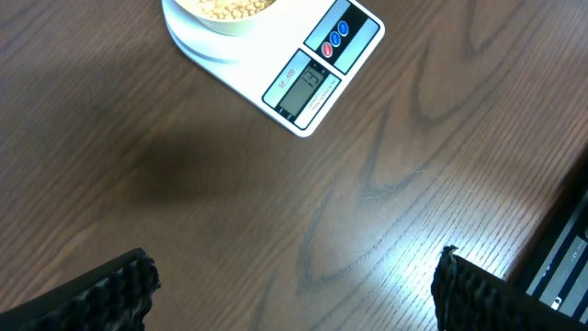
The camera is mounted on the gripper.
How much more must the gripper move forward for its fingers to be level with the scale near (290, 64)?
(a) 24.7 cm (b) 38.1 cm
(a) 24.7 cm
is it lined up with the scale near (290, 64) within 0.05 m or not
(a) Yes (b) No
(a) Yes
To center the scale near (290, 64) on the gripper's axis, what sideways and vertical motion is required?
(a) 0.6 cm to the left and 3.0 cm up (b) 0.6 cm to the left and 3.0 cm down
(a) 0.6 cm to the left and 3.0 cm up
